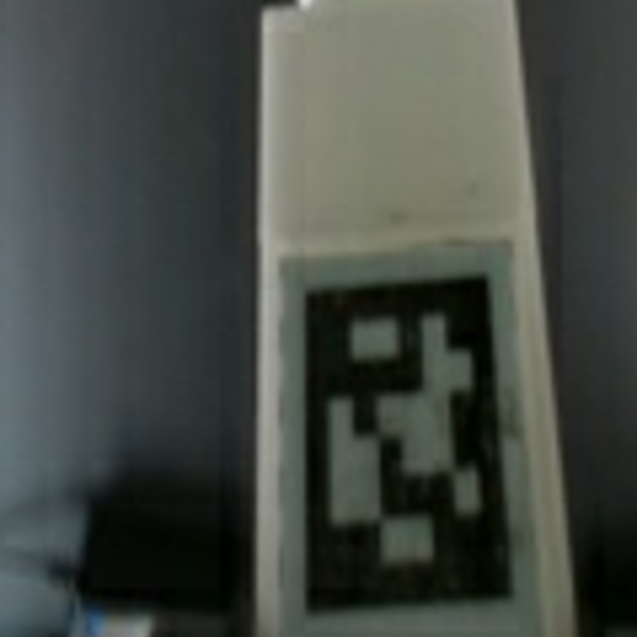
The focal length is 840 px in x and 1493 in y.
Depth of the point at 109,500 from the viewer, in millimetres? 460 millimetres
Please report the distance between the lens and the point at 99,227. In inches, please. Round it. 14 inches
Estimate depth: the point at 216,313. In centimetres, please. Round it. 39 centimetres
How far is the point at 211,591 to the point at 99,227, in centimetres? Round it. 17 centimetres
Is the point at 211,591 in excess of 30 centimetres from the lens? Yes
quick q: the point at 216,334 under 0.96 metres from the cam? Yes
